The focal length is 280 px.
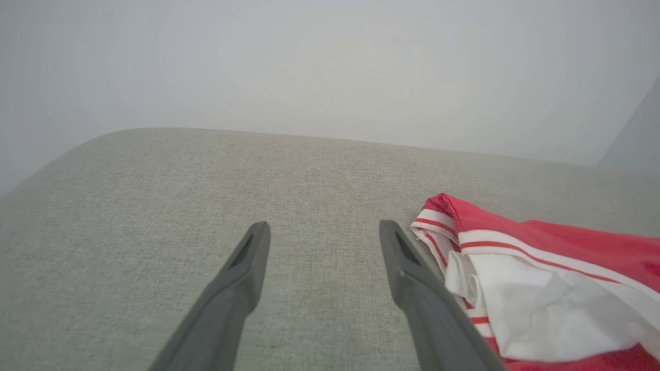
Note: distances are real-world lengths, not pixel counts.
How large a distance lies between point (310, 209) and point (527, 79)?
1.817 feet

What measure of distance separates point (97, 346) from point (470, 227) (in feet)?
0.813

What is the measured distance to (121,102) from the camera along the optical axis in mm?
559

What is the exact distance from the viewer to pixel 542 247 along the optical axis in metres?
0.186

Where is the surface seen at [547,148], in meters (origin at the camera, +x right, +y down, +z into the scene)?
(0.504, -0.087, 0.626)

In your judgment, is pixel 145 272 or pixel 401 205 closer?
pixel 145 272

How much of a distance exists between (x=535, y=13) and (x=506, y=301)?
55.4 centimetres

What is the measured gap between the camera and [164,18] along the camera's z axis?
483mm

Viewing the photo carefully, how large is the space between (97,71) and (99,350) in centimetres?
58.9

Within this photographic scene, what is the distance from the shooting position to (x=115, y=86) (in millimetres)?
542

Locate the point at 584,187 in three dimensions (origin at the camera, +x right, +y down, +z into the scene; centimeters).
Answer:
(32.6, 0.2, 33.9)

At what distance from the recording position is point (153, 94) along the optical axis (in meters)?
0.552

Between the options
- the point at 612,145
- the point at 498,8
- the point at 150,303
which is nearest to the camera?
the point at 150,303

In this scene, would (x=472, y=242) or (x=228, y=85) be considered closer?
(x=472, y=242)

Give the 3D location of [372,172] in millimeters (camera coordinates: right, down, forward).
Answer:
(50, -16, 322)

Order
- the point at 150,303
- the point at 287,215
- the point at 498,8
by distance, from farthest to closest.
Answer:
the point at 498,8 → the point at 287,215 → the point at 150,303

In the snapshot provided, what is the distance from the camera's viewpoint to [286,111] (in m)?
0.573

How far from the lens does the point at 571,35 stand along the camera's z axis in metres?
0.499

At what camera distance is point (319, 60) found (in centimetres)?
52.3

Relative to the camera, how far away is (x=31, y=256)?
0.646 ft

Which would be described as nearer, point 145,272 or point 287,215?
point 145,272

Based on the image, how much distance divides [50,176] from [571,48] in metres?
0.840

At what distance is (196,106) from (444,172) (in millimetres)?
494
